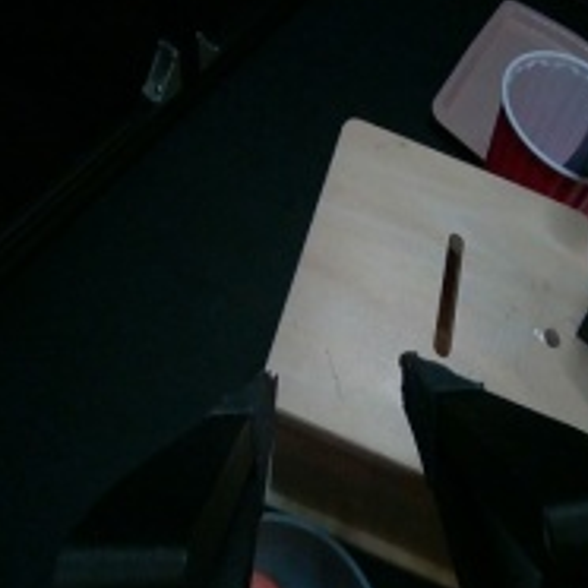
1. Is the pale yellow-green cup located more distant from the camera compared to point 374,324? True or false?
Not in this picture
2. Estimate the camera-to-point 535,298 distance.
223 mm
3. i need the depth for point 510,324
216 mm
